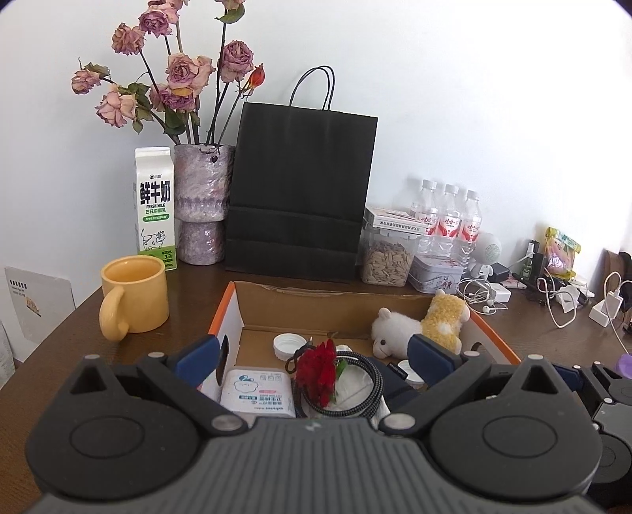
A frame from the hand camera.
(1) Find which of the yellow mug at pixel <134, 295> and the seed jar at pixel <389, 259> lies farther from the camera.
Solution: That's the seed jar.
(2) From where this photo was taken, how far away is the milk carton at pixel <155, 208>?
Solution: It's about 46.5 centimetres away.
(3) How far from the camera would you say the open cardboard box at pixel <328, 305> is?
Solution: 38.5 centimetres.
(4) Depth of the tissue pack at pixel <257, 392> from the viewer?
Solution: 23.1 centimetres, roughly.
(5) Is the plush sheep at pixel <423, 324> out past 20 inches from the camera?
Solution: Nope
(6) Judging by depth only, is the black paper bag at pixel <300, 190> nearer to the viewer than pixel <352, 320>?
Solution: Nope
